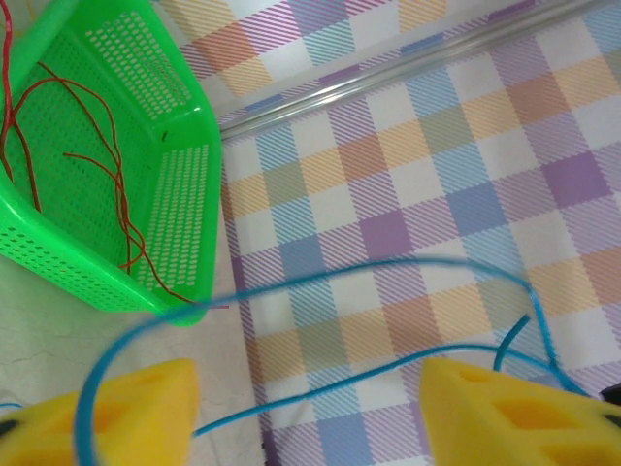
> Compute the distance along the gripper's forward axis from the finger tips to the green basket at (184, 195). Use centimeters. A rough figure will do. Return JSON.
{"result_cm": 41}
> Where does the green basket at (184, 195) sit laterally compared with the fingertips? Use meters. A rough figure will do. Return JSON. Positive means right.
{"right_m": -0.16}
